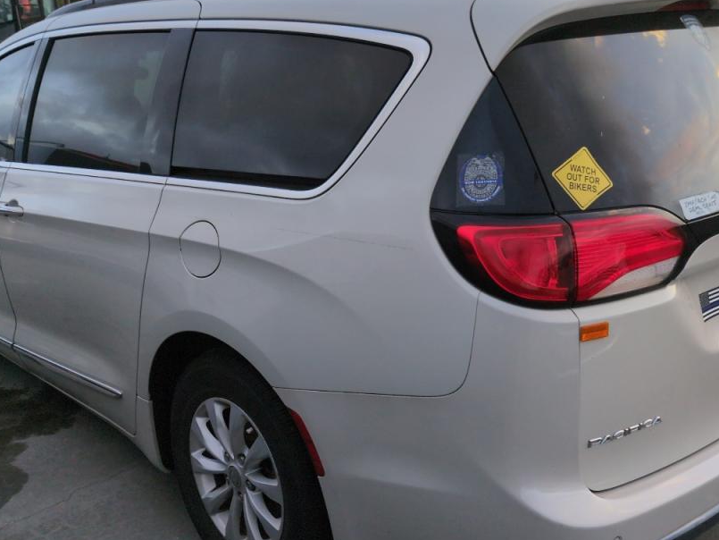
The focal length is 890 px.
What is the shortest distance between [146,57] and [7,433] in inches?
77.4

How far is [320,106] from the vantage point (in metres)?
2.47

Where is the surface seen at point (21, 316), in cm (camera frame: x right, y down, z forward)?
(-143, 20, 380)

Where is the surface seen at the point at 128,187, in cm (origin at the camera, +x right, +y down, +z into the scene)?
(-78, -28, 302)

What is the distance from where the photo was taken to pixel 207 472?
2870mm

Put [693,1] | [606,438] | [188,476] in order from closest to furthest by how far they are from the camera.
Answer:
[606,438], [693,1], [188,476]

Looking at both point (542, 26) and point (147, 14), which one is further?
point (147, 14)

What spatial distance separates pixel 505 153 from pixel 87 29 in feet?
6.84

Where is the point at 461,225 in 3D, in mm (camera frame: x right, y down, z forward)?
(235, -102, 2061)

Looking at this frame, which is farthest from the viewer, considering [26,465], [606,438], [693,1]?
[26,465]

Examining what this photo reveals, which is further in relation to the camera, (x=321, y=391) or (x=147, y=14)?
(x=147, y=14)

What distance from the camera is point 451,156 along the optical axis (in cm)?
210

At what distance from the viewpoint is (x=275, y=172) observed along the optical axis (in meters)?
2.53

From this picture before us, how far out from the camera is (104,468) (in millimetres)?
3749

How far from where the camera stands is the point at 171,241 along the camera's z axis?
2.77 metres

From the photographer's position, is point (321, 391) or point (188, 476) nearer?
point (321, 391)

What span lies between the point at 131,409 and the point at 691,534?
188 centimetres

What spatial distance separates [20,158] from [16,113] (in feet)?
0.72

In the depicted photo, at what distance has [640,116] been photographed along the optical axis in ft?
7.26

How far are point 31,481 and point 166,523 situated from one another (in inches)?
28.3

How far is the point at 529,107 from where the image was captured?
2.09 metres

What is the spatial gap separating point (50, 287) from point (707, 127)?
96.6 inches

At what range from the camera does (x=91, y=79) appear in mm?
3377
